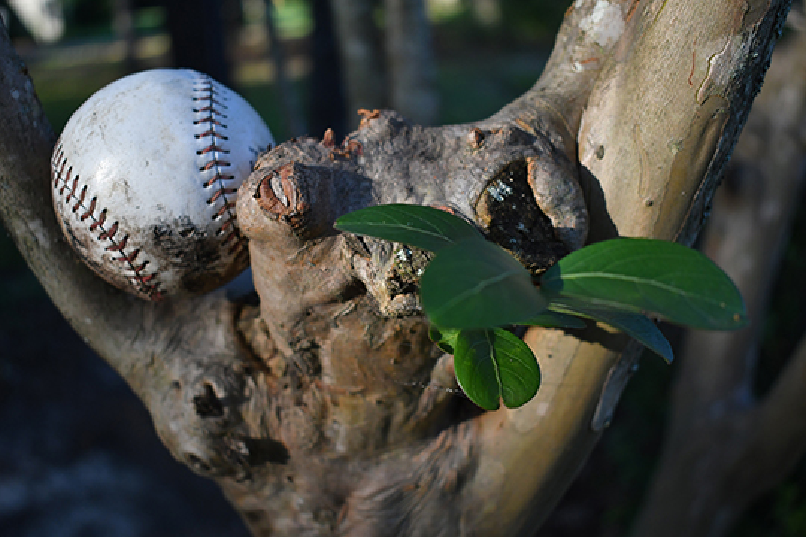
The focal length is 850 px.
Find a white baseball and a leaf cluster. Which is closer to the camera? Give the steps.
White baseball: at (158, 182), depth ≈ 29.3 cm
Leaf cluster: at (548, 300), depth ≈ 21.7 cm
Compare the depths: 21.7 < 29.3
Closer: leaf cluster
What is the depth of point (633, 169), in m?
0.293
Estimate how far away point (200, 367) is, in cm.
34.2
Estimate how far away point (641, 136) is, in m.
0.289
